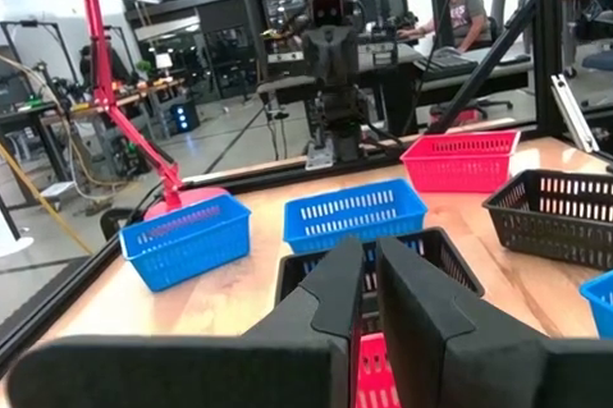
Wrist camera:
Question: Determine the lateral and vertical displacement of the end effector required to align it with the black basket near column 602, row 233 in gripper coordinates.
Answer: 22.0 cm to the right and 10.1 cm down.

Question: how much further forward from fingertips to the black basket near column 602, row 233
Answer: About 21.7 cm.

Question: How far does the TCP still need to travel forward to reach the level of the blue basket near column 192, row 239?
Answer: About 33.8 cm.

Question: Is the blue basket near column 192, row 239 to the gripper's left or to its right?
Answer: Left.

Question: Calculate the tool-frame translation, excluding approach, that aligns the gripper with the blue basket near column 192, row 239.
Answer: 17.1 cm to the left and 17.0 cm down.

